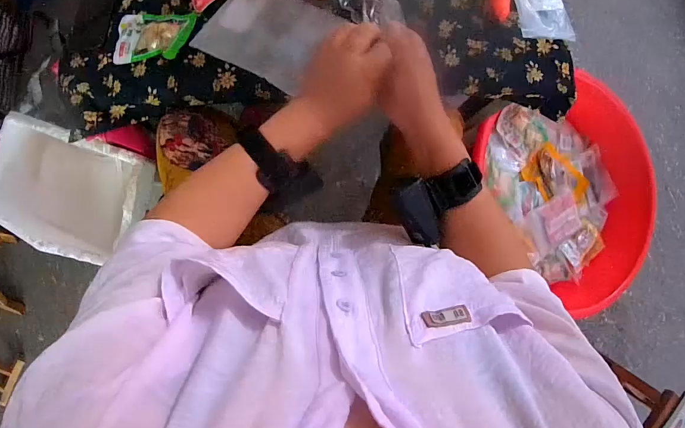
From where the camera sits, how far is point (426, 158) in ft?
1.142

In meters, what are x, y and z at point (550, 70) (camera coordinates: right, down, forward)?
(0.320, -0.206, 0.457)

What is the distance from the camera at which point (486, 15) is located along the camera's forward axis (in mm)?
457

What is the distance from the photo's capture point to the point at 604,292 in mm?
827

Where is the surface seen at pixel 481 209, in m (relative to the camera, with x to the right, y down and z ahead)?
(0.138, -0.002, 0.344)

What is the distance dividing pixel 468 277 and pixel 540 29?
16.04 inches

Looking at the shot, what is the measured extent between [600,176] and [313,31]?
39.21 inches

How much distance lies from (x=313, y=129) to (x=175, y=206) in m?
0.146

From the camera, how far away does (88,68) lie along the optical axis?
0.428 m

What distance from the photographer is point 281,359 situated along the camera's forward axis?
193 millimetres

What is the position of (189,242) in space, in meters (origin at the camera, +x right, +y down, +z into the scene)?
(-0.121, 0.025, 0.274)

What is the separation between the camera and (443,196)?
342 millimetres

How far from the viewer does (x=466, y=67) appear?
45.0cm

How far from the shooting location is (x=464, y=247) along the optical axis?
351mm

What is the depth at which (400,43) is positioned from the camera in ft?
1.045
